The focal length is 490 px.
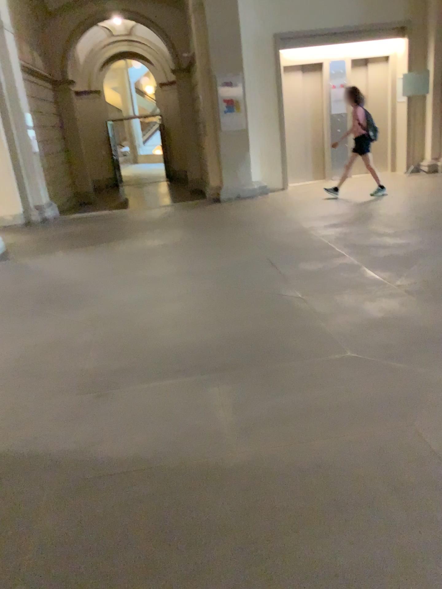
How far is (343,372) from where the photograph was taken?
105 inches

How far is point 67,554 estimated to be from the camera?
5.56ft

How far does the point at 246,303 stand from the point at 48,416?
177 cm

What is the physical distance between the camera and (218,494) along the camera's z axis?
1896 mm

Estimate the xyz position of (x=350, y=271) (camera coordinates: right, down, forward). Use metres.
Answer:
(1.14, -0.14, 4.28)

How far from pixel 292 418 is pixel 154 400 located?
2.47 feet

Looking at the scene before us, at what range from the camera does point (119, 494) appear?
1953 mm

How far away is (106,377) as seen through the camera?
9.53 ft

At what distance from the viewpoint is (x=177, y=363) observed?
2996mm

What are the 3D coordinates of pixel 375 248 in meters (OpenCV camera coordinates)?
(1.54, -0.39, 4.85)

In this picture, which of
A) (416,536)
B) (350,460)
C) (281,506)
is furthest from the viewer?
(350,460)

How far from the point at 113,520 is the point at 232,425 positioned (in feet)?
2.32

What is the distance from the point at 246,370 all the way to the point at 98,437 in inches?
36.0

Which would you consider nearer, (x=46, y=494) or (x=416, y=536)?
(x=416, y=536)

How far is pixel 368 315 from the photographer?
335 cm

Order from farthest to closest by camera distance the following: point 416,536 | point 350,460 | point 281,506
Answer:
point 350,460 > point 281,506 > point 416,536

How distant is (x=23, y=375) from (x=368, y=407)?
2.06 metres

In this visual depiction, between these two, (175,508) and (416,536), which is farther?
(175,508)

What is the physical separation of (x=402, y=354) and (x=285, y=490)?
4.15 ft

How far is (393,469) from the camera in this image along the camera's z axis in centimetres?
192

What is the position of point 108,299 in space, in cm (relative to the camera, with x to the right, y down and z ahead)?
(-97, 10, 425)

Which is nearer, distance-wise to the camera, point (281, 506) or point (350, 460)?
point (281, 506)

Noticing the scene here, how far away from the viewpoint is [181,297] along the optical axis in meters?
4.13
